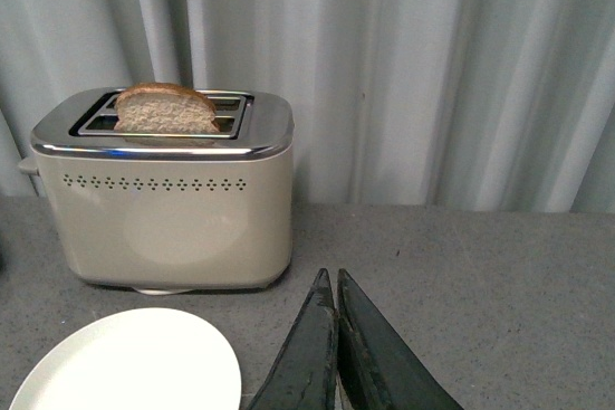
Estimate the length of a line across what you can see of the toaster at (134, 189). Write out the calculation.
Actual span ≈ 23.9 cm
Edge pixels: (43, 188), (291, 193)
Span in pixels = √((291 − 43)² + (193 − 188)²) = 248 px
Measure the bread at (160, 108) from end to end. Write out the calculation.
Actual span ≈ 9.3 cm
Edge pixels: (115, 108), (214, 108)
Span in pixels = 214 − 115 = 99 px
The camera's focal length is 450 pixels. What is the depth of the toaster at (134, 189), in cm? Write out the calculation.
Depth = focal length × actual span / span in pixels = 450 × 23.9 / 248 = 43.4 cm
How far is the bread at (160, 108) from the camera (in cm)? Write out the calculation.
Depth = focal length × actual span / span in pixels = 450 × 9.3 / 99 = 42.3 cm
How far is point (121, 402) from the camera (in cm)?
37.6
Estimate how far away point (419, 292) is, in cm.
49.3
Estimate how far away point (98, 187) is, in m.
0.410
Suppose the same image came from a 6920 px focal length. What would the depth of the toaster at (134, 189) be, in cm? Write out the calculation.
Depth = focal length × actual span / span in pixels = 6920 × 23.9 / 248 = 666.9 cm
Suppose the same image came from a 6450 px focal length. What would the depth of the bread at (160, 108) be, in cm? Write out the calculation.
Depth = focal length × actual span / span in pixels = 6450 × 9.3 / 99 = 605.9 cm
